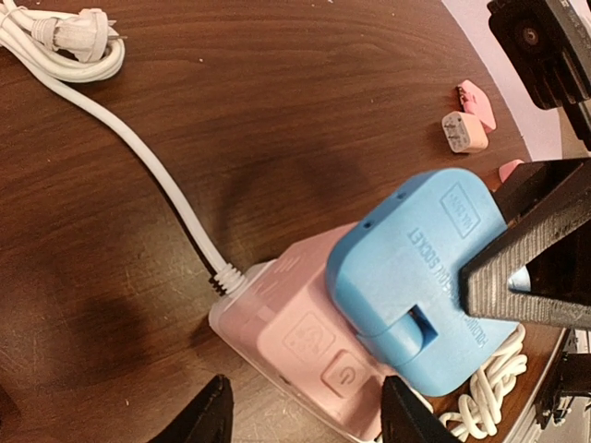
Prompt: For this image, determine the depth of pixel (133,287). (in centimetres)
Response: The depth is 14.3 centimetres.

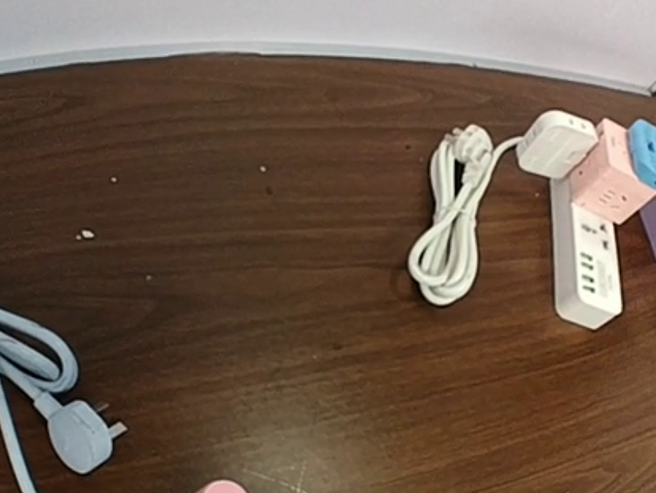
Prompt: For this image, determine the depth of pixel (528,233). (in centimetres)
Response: The depth is 44.2 centimetres.

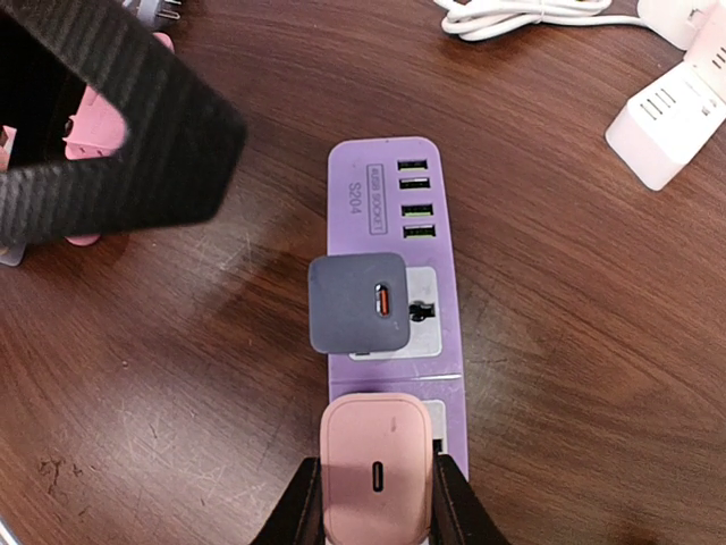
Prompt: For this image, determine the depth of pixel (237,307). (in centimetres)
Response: The depth is 17.6 centimetres.

